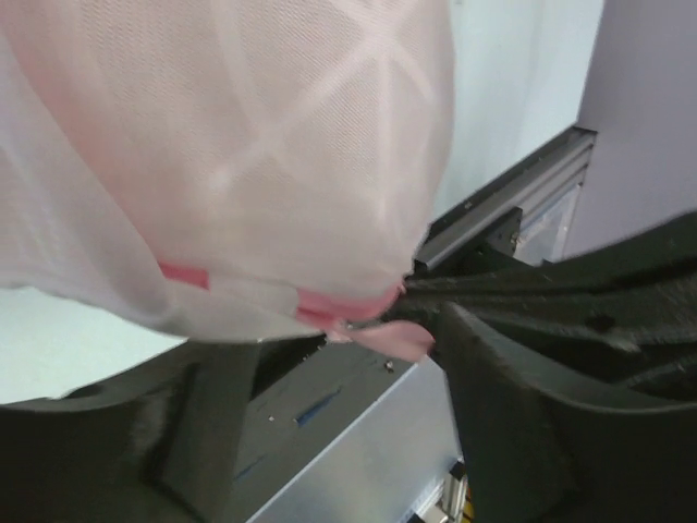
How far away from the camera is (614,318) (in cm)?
14.7

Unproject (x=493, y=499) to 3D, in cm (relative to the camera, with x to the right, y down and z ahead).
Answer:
(3.1, 5.2, 9.4)

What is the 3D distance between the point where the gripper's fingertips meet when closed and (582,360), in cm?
8.8

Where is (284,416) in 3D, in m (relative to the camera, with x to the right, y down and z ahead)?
(-0.051, 0.116, 0.323)

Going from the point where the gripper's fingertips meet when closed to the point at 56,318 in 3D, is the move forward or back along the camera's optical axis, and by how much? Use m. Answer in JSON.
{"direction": "forward", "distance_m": 0.031}

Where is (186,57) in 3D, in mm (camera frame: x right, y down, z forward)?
(-33, -41, 83)

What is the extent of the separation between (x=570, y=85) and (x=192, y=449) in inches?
20.53

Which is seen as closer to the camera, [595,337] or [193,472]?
[193,472]

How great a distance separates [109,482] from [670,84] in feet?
2.130

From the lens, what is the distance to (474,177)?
39.3cm

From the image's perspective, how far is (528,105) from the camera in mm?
414

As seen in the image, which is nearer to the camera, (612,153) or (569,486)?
(569,486)

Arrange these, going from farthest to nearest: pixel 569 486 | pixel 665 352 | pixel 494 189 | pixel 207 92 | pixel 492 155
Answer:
pixel 494 189
pixel 492 155
pixel 665 352
pixel 207 92
pixel 569 486

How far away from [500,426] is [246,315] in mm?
63

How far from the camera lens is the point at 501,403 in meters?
0.087

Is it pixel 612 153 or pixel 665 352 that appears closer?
pixel 665 352

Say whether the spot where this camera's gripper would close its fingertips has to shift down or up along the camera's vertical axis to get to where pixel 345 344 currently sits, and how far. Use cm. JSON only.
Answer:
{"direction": "down", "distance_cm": 4.7}

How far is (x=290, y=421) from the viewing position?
1.083 feet

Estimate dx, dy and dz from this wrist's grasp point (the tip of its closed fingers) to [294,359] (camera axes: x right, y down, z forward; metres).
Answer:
(-0.040, 0.051, 0.162)

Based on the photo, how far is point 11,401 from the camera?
7.13 inches

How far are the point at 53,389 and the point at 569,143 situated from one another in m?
0.601

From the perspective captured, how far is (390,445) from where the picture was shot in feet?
1.636

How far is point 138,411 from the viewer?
0.066 m

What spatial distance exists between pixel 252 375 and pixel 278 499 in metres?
0.284

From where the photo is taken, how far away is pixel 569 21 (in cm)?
40.2

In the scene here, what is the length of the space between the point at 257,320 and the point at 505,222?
0.401 metres

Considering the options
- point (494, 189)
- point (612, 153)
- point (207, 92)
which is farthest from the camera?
point (612, 153)
